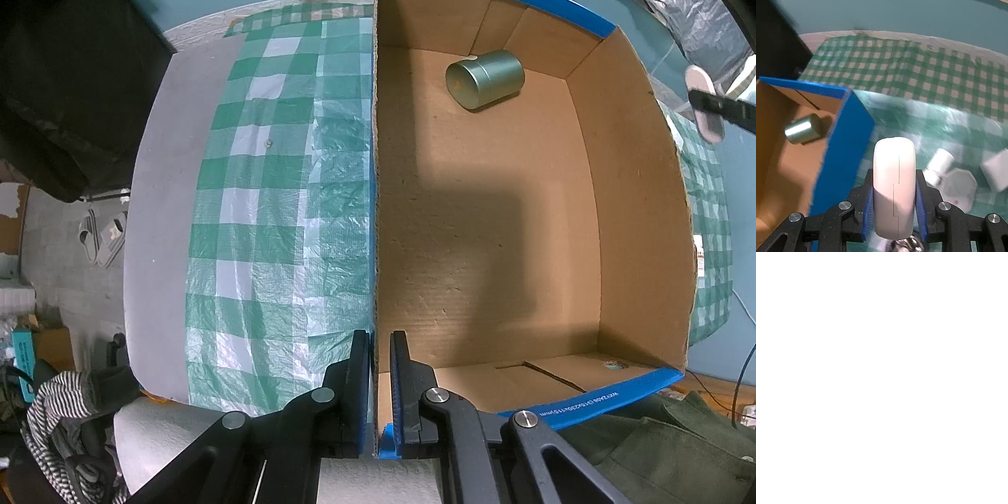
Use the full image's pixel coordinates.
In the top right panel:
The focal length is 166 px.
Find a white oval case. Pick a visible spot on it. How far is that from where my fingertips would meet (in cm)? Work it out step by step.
Where the fingertips would meet: pixel (896, 178), depth ≈ 12.9 cm
White oval case: pixel (894, 185), depth ≈ 8.9 cm
Ahead = object depth - fingertip depth = 8.9 - 12.9 = -4.0 cm
Right of the fingertips ≈ -0.1 cm
Down from the fingertips ≈ -0.7 cm
Total distance = √(ahead² + right² + down²) = √((-4.0)² + (-0.1)² + (-0.7)²) = 4.1 cm
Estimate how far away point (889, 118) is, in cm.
27.8
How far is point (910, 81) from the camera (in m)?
0.670
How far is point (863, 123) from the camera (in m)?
0.230
